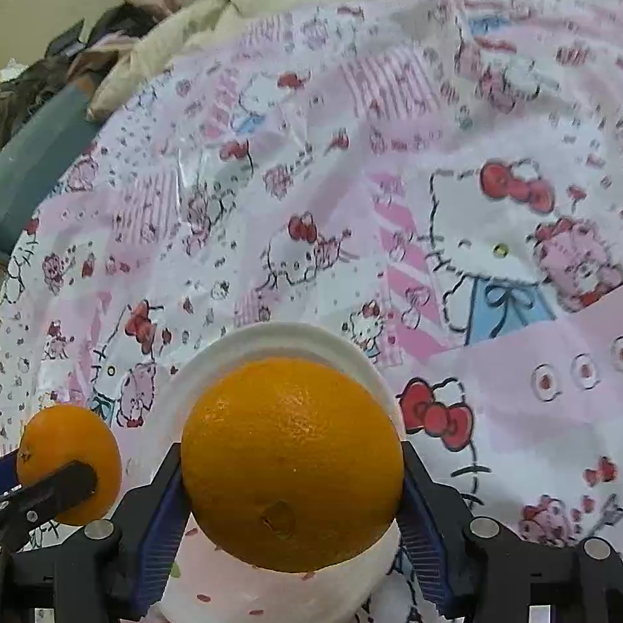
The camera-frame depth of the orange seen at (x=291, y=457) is 86 mm.
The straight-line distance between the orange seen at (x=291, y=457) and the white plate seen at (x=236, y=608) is 169 mm.
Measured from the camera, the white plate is 195 mm away.
